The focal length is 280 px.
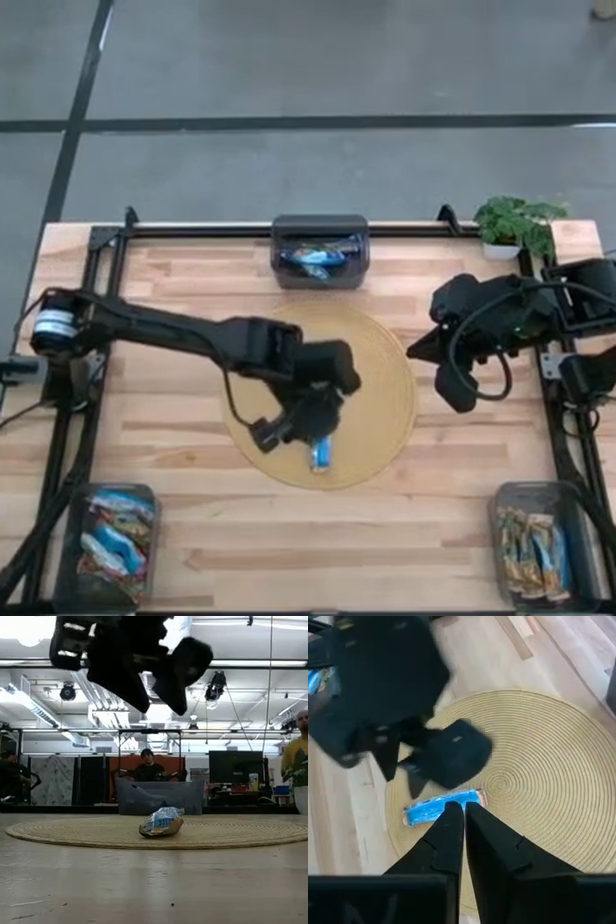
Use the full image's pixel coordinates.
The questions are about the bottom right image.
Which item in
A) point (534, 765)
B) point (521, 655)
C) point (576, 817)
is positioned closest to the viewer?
point (576, 817)

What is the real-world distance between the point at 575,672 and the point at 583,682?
0.025 metres

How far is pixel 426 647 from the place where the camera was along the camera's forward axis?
0.517 feet

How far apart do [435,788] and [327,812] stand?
19.5cm

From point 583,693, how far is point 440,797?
296 millimetres

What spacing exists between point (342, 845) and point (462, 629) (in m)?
0.487

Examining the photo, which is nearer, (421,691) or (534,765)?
(421,691)

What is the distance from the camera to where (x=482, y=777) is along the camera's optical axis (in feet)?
1.491

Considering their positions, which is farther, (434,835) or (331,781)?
(331,781)

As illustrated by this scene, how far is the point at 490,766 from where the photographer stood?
46.0cm

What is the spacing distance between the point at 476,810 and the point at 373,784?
1.364ft

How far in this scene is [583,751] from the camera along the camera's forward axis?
1.467 feet

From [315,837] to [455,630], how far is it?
49.2 cm

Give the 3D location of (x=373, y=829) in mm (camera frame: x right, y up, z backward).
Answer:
(-144, -96, -450)

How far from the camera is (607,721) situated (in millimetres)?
460

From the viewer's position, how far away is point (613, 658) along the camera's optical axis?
50.8 centimetres

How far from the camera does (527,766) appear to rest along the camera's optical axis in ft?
1.480

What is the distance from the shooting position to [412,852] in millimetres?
66

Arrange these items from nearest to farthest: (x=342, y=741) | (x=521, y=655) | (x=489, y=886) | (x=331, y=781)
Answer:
(x=489, y=886)
(x=342, y=741)
(x=331, y=781)
(x=521, y=655)

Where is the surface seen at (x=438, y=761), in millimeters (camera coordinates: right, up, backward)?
(-20, 7, -232)

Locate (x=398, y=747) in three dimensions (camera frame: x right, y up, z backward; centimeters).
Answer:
(-7.5, 2.7, -33.0)

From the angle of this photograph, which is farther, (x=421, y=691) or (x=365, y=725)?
(x=365, y=725)

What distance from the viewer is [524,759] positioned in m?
0.456
